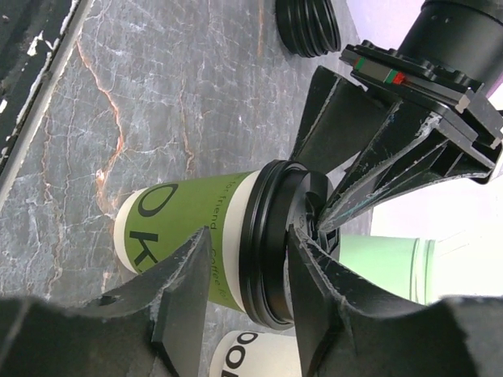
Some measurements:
Query: Please report the distance between the fingertips and the cup @ (x=255, y=360). Tell me briefly.
Result: My estimate: 17.7 centimetres.
